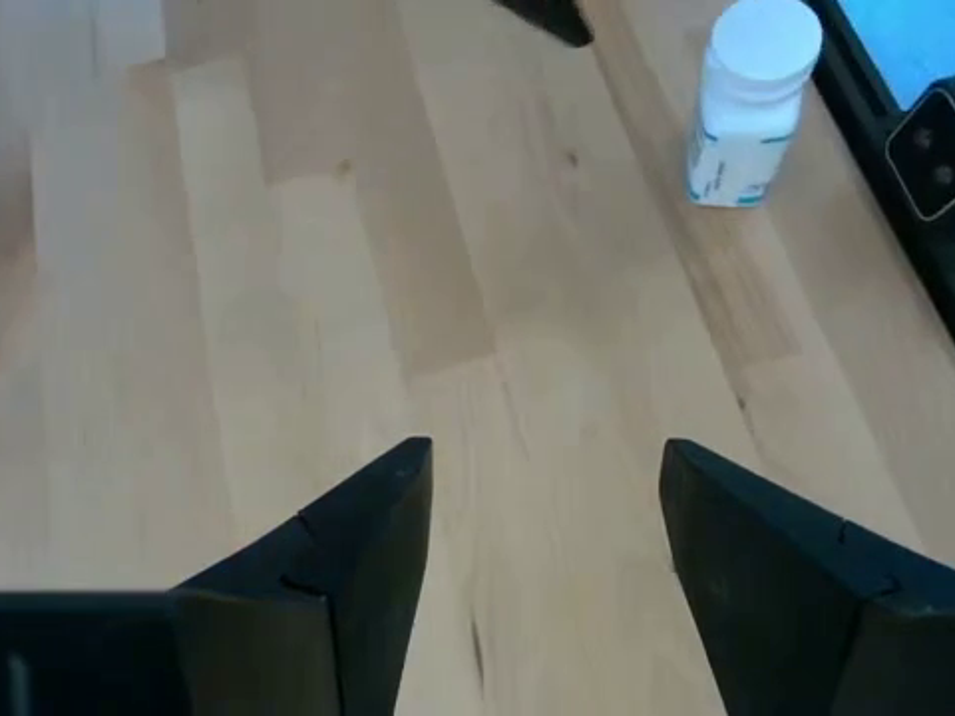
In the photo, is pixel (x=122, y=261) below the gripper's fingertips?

No.

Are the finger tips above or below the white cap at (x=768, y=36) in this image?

Below.

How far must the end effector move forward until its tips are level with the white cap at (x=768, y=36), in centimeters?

16.8 cm.

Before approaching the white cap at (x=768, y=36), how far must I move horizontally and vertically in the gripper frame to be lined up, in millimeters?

Right: 93 mm, up: 88 mm.

